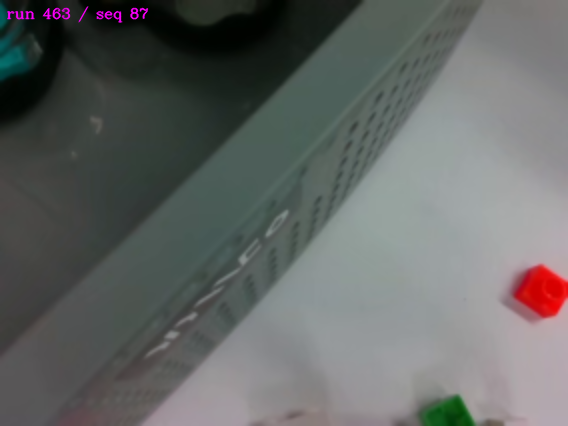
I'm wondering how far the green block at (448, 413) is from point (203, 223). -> Just about 17.2 centimetres.
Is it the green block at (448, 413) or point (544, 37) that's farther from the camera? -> My answer is point (544, 37).
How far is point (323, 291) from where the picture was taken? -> It's 22.8 centimetres away.
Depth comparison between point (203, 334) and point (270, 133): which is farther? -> It would be point (203, 334).
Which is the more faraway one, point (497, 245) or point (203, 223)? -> Looks like point (497, 245).
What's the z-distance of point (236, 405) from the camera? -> Maybe 21.5 centimetres.
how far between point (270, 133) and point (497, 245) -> It comes to 18.6 centimetres.
